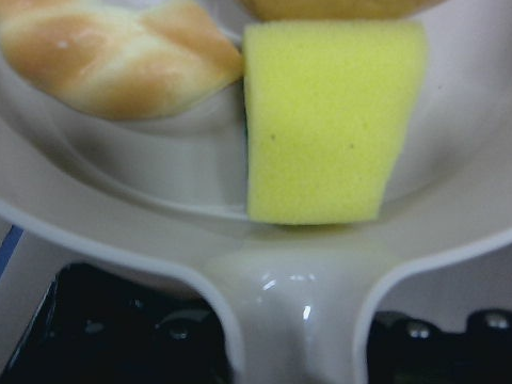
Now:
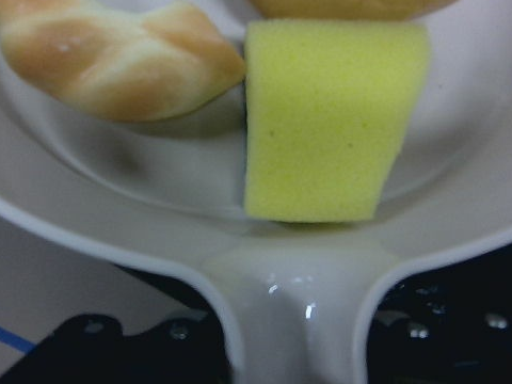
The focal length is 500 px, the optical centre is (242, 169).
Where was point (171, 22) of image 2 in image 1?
moved
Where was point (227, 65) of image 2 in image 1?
moved
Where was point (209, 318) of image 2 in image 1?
on the gripper
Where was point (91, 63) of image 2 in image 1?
moved
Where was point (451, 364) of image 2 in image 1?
on the gripper
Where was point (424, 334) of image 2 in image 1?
on the gripper
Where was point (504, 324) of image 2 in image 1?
on the gripper
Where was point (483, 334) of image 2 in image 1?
on the gripper
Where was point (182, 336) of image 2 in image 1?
on the gripper
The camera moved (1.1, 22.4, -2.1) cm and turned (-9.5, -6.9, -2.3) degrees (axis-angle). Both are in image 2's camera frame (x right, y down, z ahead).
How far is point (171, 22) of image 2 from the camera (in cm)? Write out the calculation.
Same point in image 1: it moved, so can't triangulate
Depth ≈ 14.8 cm
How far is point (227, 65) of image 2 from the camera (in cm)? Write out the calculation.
Same point in image 1: it moved, so can't triangulate
Depth ≈ 15.3 cm
